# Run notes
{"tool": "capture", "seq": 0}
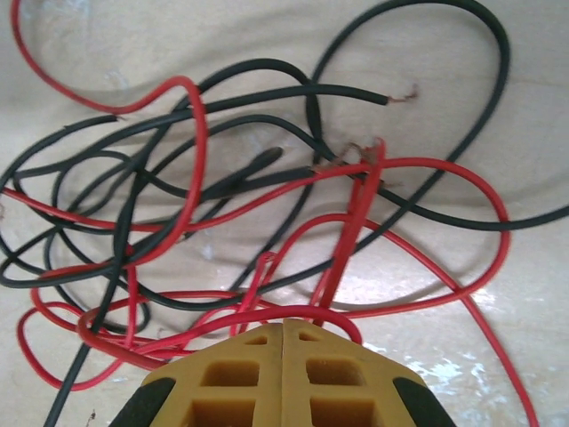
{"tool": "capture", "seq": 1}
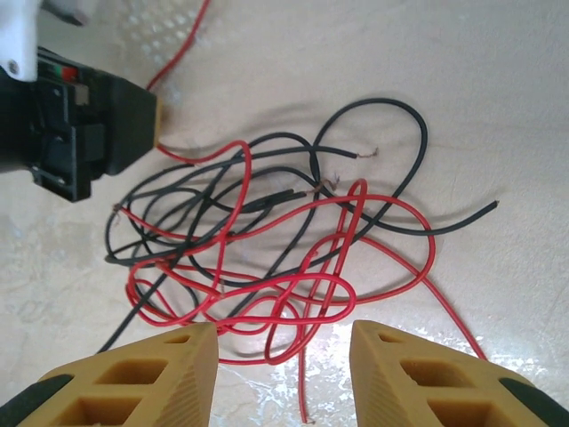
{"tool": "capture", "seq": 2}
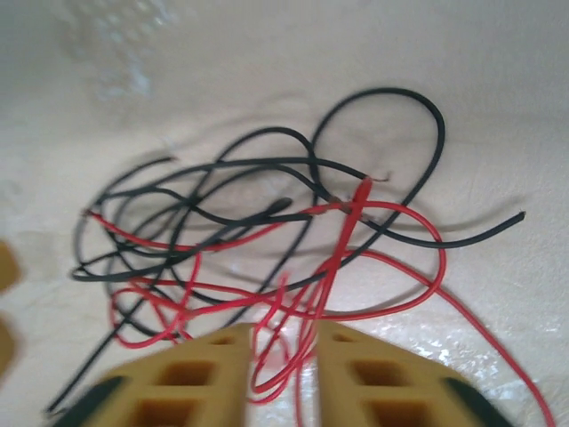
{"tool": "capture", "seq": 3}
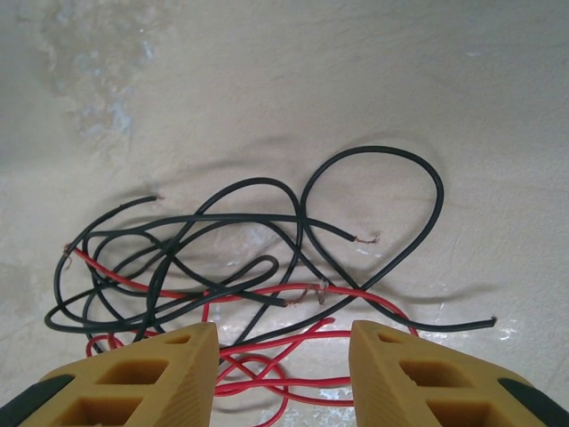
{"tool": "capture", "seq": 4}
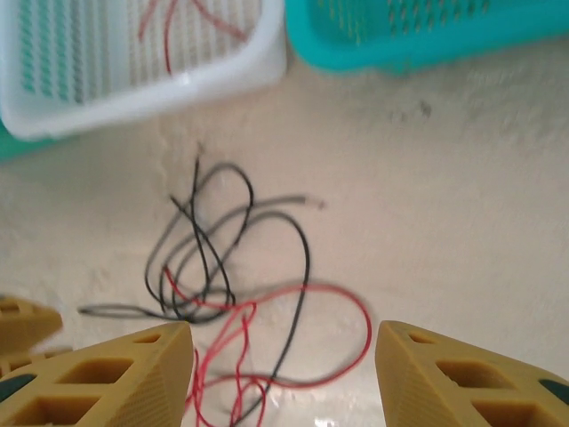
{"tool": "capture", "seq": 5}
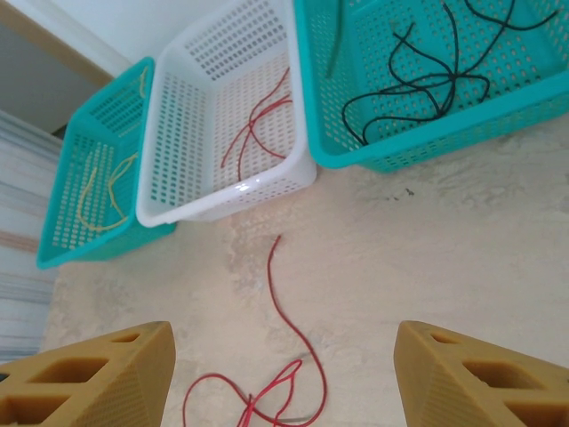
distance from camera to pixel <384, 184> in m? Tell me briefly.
Looks like 0.404m.
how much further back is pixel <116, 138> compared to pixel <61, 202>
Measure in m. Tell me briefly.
Around 0.121m deeper.
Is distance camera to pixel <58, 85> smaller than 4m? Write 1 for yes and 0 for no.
1
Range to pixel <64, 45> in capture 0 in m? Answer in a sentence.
It's 0.165m away.
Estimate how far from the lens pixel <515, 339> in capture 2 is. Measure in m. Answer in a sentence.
It's 0.174m away.
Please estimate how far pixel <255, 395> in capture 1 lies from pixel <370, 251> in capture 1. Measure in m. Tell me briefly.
approx 0.134m
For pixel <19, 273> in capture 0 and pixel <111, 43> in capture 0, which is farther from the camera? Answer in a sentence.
Pixel <19, 273> in capture 0 is the more distant one.
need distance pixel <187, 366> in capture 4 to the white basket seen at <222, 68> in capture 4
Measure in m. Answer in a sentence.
I get 0.174m.
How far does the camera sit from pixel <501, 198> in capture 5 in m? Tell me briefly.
0.333m, roughly.
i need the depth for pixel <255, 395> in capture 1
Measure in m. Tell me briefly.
Depth: 0.247m.
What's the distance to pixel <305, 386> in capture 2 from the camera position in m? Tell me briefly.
0.215m or so.
